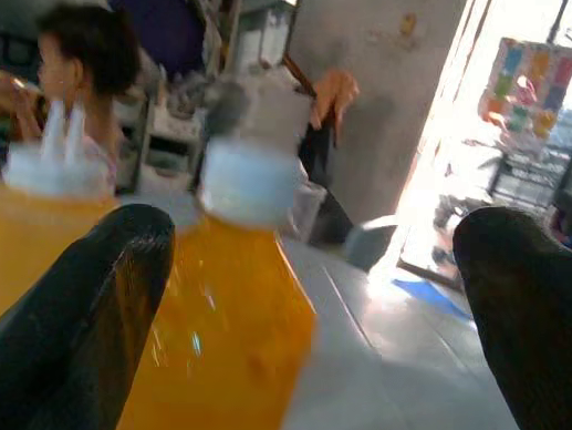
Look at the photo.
point (x=375, y=378) camera range (m): 0.392
point (x=477, y=315) z-depth (m): 0.094
farther object (point (x=353, y=365) | point (x=527, y=331)): point (x=353, y=365)
